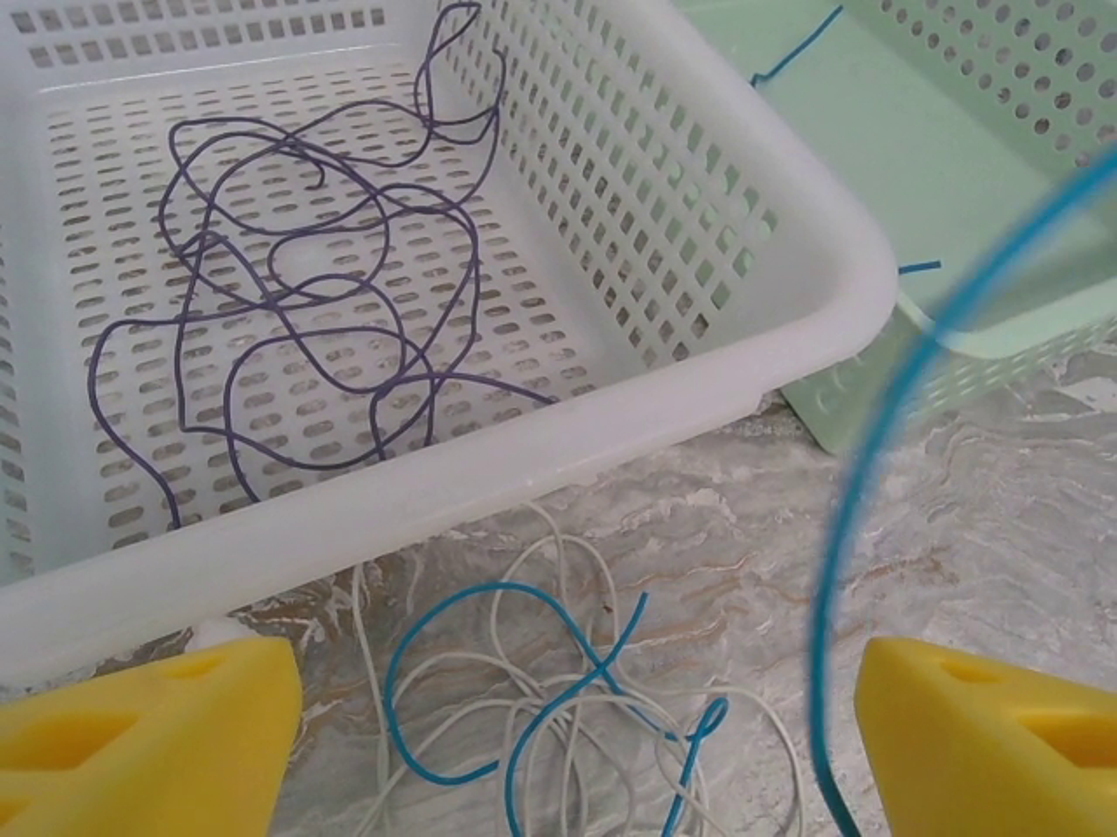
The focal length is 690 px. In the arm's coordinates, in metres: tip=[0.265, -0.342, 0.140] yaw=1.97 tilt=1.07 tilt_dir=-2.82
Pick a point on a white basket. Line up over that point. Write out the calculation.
White basket: at (681, 265)
Spot straight below the gripper: (519, 792)
Error right in the picture ≈ 0.044 m
Error up in the picture ≈ 0.150 m
Picture right, in the arm's axes = (cos(yaw), sin(yaw)) = (cos(1.97), sin(1.97)) = (-0.389, 0.921)
Picture up, in the arm's axes = (-sin(yaw), cos(yaw)) = (-0.921, -0.389)
Move = error right × picture right + error up × picture up = 0.044 × (-0.389, 0.921) + 0.150 × (-0.921, -0.389) = (-0.155, -0.018) m
Goal = tip + move = (0.265, -0.342) + (-0.155, -0.018) = (0.110, -0.360) m
Distance to move = √((-0.155)² + (-0.018)²) = 0.156 m
Lined up to begin with (within 0.02 m)? 0.156 ≥ 0.02, so no
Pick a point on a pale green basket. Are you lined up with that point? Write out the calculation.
Pale green basket: at (952, 108)
Spot straight below the gripper: (519, 792)
Error right in the picture ≈ 0.242 m
Error up in the picture ≈ 0.362 m
Picture right, in the arm's axes = (cos(yaw), sin(yaw)) = (cos(1.97), sin(1.97)) = (-0.389, 0.921)
Picture up, in the arm's axes = (-sin(yaw), cos(yaw)) = (-0.921, -0.389)
Move = error right × picture right + error up × picture up = 0.242 × (-0.389, 0.921) + 0.362 × (-0.921, -0.389) = (-0.428, 0.082) m
Goal = tip + move = (0.265, -0.342) + (-0.428, 0.082) = (-0.163, -0.260) m
Distance to move = √((-0.428)² + 0.082²) = 0.436 m
Lined up (within 0.02 m)? 0.436 ≥ 0.02, so no
